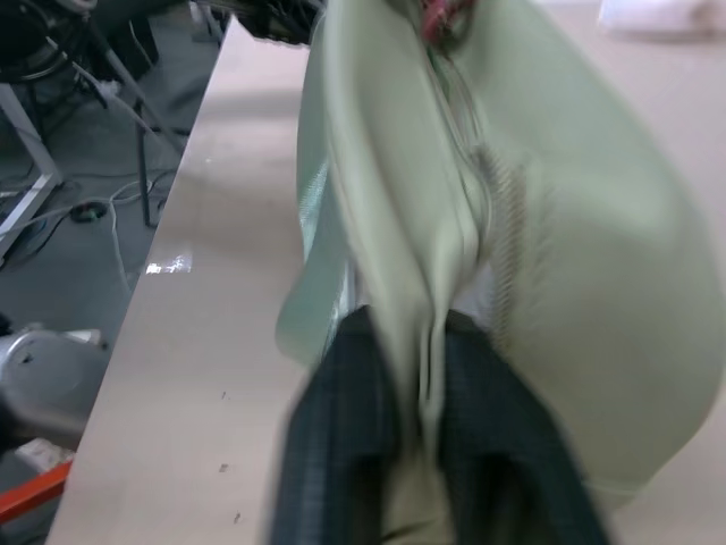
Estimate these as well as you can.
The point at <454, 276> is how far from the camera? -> I'd estimate 81 mm.
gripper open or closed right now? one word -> Closed
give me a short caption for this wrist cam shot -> A gripper pinches the edge of a pale green zippered pouch on a light-coloured table.
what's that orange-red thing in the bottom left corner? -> It's an orange-red bar-shaped piece, seen only in part beside the table.
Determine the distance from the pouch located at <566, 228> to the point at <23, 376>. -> Around 399 mm, point to point.
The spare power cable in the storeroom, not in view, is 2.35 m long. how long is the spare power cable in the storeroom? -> The spare power cable is 2.35 m long.
